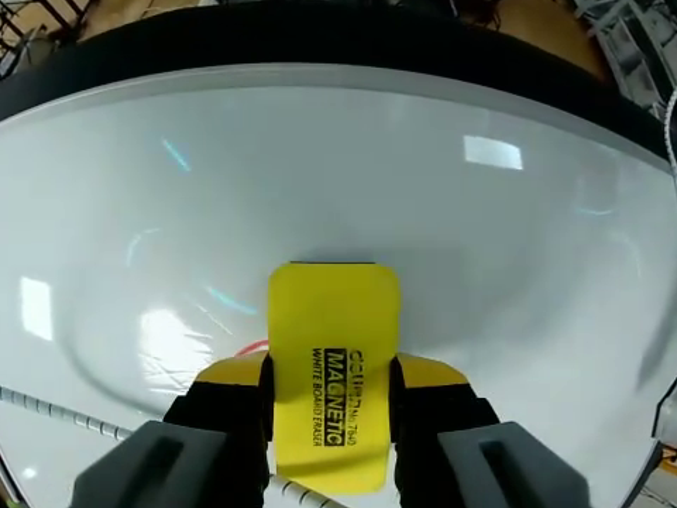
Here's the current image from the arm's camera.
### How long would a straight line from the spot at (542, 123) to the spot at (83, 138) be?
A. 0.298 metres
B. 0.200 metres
A

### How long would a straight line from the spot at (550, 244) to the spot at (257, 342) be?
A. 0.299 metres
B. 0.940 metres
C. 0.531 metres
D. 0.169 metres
D

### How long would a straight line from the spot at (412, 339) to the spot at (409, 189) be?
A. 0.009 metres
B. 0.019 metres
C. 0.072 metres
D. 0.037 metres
C

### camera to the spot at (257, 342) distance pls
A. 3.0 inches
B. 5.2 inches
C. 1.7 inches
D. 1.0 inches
B

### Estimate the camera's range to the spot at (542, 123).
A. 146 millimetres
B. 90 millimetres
A

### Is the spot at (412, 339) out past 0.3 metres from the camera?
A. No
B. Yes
A

